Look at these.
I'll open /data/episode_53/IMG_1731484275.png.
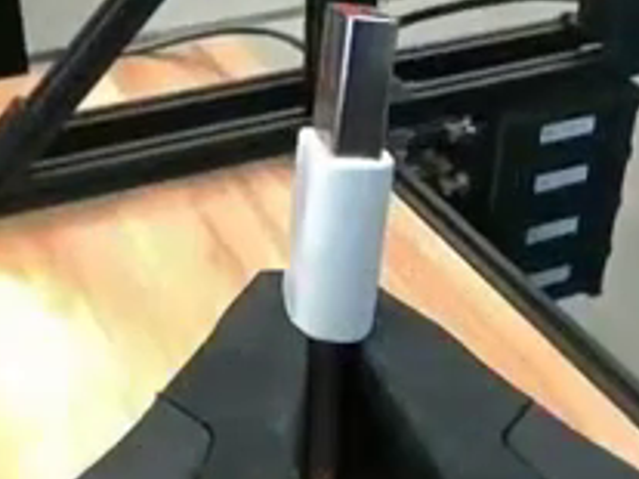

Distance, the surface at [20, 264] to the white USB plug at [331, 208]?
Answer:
roughly 0.474 m
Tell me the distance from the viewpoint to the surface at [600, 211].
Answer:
roughly 0.782 m
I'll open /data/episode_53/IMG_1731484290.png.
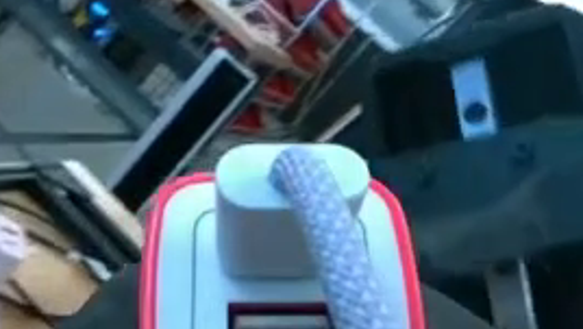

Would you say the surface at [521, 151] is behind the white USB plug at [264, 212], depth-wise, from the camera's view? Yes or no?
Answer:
yes
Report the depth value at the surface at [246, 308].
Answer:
roughly 0.081 m
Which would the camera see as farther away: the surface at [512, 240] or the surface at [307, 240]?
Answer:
the surface at [512, 240]
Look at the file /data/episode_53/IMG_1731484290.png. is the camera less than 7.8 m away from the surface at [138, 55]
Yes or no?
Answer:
yes
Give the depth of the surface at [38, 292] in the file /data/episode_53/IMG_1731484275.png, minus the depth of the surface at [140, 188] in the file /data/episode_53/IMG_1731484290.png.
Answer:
-1.758 m
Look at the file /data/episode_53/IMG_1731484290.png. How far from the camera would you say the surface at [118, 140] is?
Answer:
roughly 3.838 m
